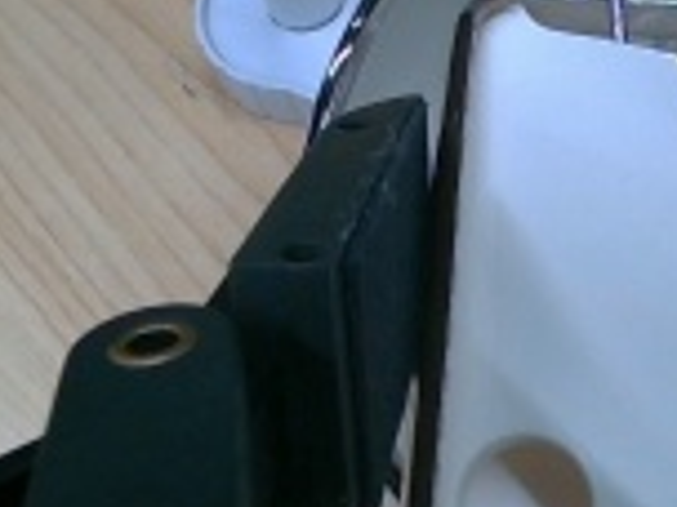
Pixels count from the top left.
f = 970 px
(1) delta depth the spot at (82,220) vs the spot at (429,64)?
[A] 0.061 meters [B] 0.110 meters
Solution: B
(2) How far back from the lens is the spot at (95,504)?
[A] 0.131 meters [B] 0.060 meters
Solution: B
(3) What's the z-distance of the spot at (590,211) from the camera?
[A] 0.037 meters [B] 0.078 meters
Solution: B
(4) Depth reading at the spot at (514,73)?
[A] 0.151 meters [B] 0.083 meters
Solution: B
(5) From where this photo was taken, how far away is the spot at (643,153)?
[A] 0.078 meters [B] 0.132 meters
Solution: A
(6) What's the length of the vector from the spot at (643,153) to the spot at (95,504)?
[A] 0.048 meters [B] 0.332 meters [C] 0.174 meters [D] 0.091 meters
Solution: A
